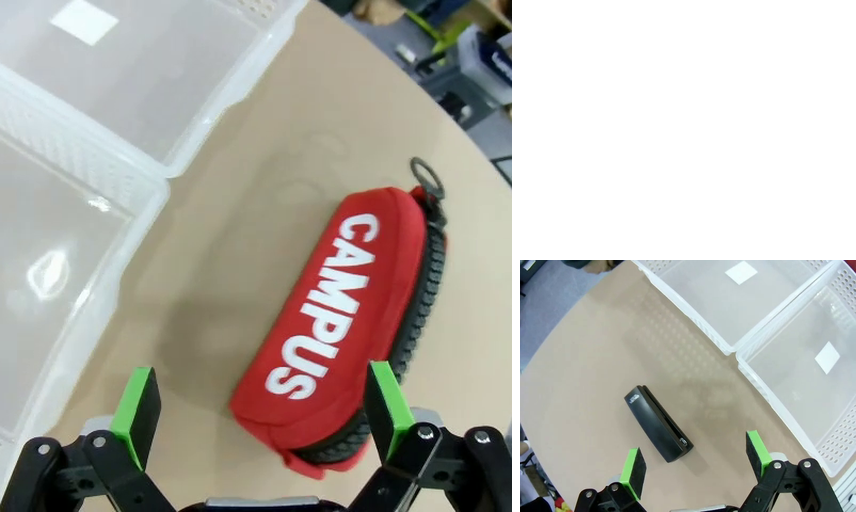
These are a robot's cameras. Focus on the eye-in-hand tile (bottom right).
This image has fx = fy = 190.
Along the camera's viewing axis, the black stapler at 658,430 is 0.24 m out.
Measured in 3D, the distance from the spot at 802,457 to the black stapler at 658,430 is 0.23 m.
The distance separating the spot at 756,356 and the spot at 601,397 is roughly 0.26 m.
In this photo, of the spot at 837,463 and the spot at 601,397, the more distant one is the spot at 601,397.
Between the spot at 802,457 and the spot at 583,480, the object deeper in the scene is the spot at 583,480.
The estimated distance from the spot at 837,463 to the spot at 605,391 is 0.37 m.
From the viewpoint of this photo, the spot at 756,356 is 0.27 m away.
